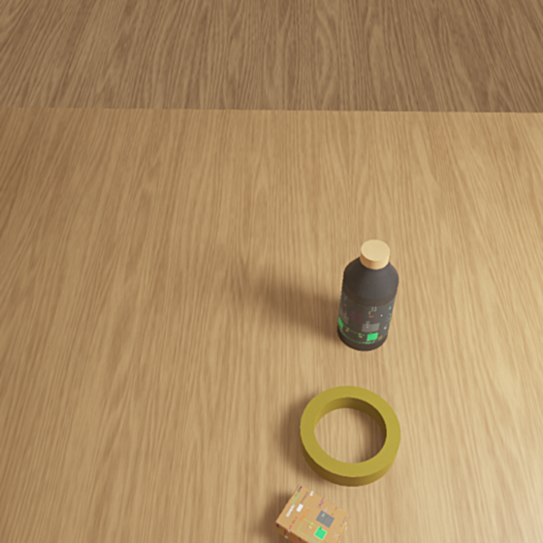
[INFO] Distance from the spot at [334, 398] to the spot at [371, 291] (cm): 12.2
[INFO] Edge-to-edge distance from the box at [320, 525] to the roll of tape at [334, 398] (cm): 2.7
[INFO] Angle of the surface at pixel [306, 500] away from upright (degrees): 90
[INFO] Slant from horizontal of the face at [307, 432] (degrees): 0
